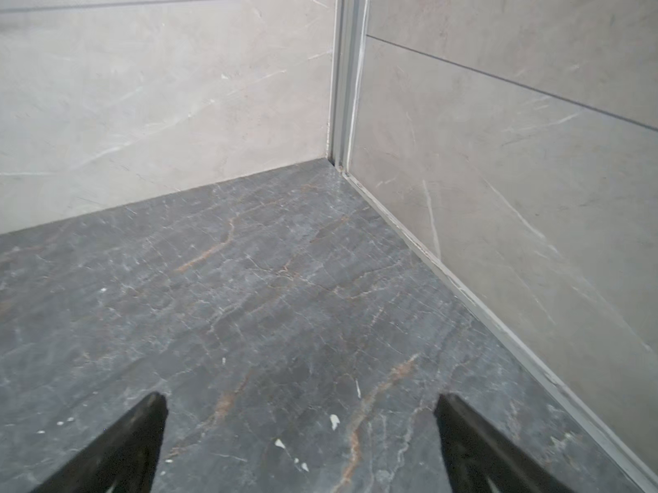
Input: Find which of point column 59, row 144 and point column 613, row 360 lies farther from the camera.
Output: Point column 59, row 144 lies farther out.
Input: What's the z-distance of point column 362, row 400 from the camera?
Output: It's about 24.8 centimeters away.
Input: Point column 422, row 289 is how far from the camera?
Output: The camera is 33.5 centimeters from point column 422, row 289.
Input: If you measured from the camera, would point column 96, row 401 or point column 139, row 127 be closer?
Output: point column 96, row 401
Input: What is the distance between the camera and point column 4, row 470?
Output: 18.9 centimeters, roughly.
